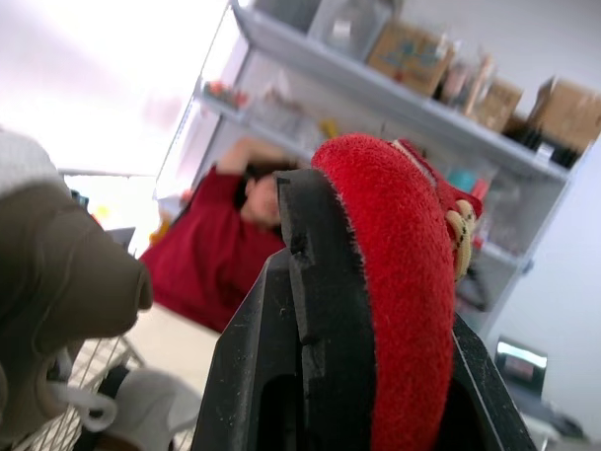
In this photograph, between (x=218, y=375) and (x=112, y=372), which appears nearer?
(x=218, y=375)

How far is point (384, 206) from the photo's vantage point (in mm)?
61

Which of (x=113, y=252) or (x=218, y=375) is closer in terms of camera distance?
(x=218, y=375)

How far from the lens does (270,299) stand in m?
0.070

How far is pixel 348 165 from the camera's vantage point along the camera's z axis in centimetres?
6.9

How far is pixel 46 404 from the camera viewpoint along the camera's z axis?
17.7cm

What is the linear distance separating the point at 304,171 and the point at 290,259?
20 mm

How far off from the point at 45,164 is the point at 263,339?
173 mm

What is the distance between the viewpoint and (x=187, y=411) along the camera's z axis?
0.251 meters

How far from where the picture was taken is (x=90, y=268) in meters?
0.166

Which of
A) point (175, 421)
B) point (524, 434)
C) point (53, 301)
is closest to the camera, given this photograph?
point (524, 434)

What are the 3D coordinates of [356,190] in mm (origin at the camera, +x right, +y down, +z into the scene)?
(9, -6, 65)

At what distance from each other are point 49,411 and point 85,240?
8.4 cm

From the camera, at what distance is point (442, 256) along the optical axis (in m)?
0.061

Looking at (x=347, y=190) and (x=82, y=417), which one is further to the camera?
(x=82, y=417)

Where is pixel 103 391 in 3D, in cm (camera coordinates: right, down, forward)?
(-12.2, 10.3, 23.9)

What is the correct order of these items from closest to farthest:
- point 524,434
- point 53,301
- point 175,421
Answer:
point 524,434, point 53,301, point 175,421

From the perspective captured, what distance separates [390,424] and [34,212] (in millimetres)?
166

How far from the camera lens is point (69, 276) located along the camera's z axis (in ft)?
0.532

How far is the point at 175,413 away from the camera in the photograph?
247 millimetres

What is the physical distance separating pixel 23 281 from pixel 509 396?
0.171 metres

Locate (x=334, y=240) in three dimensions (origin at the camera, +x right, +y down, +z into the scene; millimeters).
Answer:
(5, 2, 62)

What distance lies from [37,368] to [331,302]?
0.542 ft
